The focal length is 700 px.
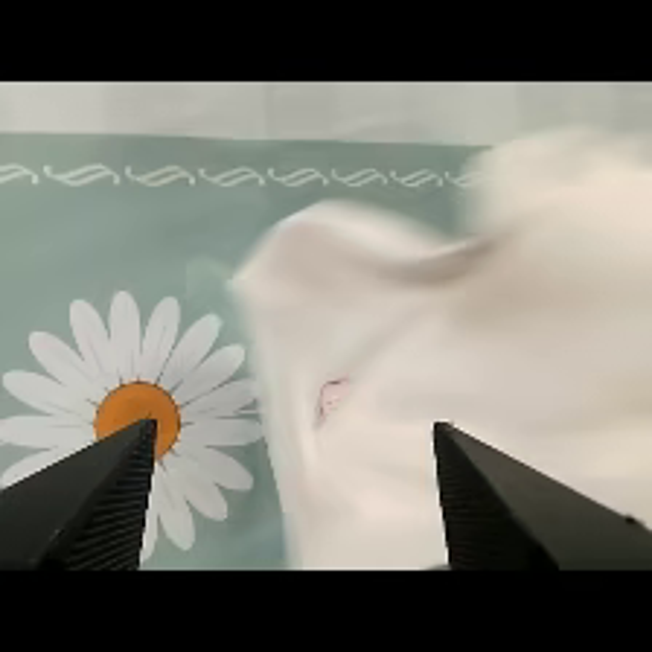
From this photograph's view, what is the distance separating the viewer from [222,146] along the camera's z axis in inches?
13.51

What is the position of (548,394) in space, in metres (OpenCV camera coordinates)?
(0.146, 0.034, 0.418)

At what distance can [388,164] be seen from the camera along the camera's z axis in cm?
38.0

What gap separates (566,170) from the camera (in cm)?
43.1

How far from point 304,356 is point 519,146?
0.620 ft

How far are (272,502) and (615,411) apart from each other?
0.768 feet

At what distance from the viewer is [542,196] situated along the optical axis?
1.389 ft

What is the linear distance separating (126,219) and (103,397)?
0.270 ft

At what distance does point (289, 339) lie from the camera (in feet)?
1.157

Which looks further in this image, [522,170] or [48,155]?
[522,170]

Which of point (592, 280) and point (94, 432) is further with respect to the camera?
point (592, 280)

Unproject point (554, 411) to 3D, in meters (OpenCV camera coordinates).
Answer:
(0.150, 0.045, 0.419)

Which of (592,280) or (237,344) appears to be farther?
(592,280)

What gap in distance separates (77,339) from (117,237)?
1.98 inches

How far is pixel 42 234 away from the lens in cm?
30.8

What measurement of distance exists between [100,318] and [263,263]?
0.084m

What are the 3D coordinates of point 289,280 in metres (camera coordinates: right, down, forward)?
(-0.007, -0.029, 0.354)

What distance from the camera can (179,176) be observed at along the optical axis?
334 millimetres

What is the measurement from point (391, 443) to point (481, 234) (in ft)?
0.435

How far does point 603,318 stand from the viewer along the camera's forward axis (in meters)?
0.439

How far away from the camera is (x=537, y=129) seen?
16.66 inches
